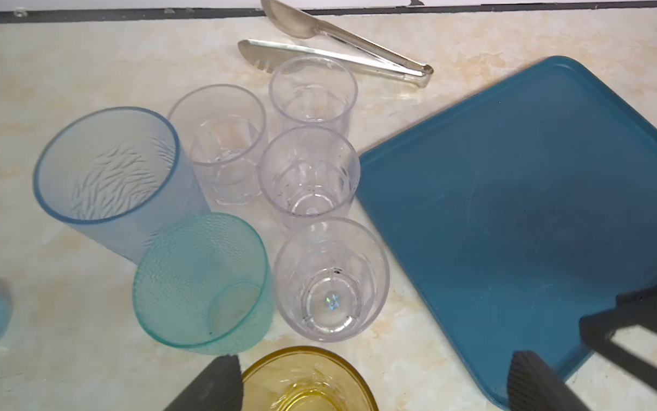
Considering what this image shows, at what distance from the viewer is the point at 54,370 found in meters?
0.329

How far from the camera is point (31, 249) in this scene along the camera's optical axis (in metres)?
0.371

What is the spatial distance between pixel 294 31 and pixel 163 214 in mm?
329

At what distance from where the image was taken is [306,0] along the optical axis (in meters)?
0.538

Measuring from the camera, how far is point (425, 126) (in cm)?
42.5

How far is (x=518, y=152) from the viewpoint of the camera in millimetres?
407

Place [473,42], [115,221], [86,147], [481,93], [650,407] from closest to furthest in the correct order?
[115,221]
[86,147]
[650,407]
[481,93]
[473,42]

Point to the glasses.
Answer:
(307, 173)

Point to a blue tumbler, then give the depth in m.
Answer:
(111, 173), 0.298 m

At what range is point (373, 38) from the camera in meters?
0.493

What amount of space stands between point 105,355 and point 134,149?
0.159 m

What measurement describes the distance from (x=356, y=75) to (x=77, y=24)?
0.368m

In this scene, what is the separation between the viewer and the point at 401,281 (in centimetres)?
35.2

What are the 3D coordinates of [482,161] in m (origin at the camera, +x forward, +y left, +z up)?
(0.401, -0.180, 0.048)

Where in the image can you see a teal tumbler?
[202,280]

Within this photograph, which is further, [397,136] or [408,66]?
[408,66]

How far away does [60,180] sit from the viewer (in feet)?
0.849

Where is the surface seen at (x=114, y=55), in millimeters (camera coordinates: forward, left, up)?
(477, 265, 178)

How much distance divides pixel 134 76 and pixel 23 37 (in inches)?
6.05

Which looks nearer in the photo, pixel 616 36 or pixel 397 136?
pixel 397 136
